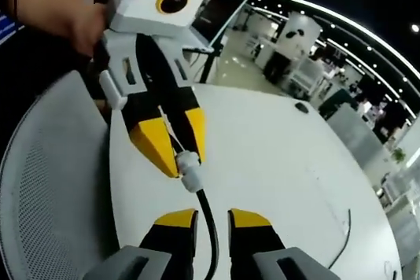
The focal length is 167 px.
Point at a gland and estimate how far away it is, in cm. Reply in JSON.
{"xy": [187, 167], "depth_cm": 11.6}
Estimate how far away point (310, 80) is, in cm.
237.8
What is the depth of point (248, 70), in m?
3.514
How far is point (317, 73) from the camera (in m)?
2.248
